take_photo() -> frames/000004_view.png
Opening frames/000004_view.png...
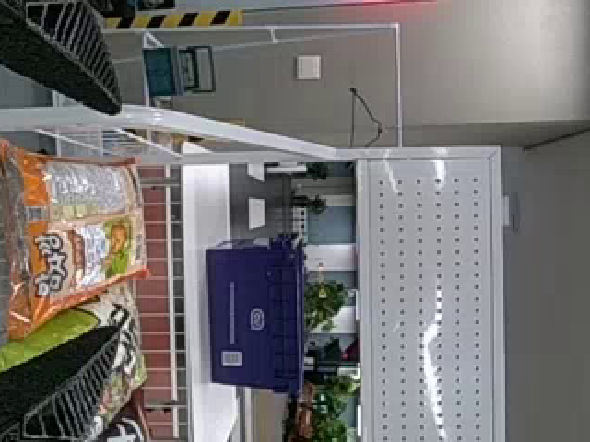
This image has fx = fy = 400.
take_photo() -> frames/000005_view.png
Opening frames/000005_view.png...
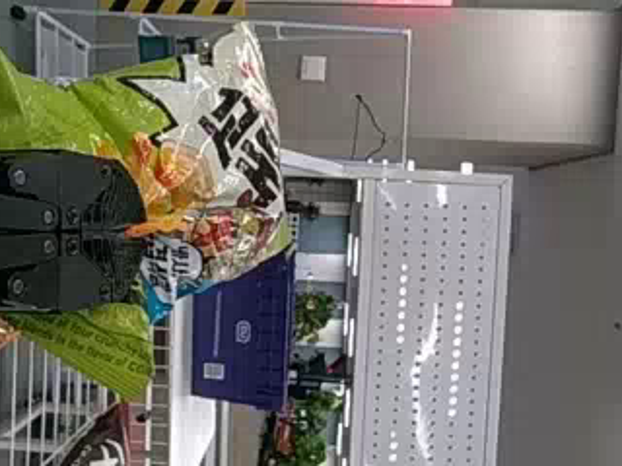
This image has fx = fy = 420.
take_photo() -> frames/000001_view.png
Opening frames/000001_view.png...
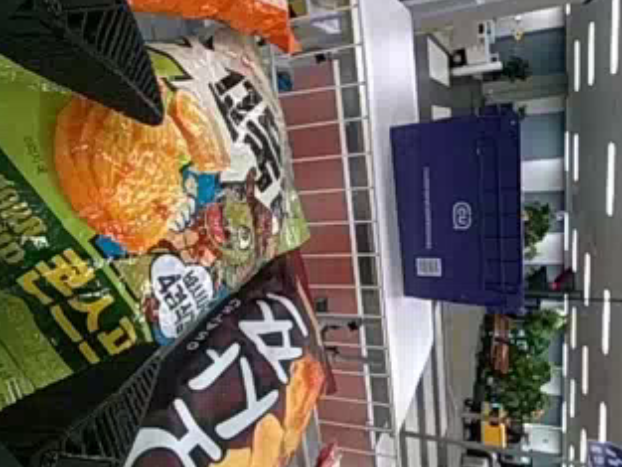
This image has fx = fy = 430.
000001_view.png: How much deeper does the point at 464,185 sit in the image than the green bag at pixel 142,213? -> ~0.89 m
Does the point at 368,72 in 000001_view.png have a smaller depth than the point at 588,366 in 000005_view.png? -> Yes
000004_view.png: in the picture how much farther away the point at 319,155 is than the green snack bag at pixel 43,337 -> ~0.15 m
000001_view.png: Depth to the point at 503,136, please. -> ~1.00 m
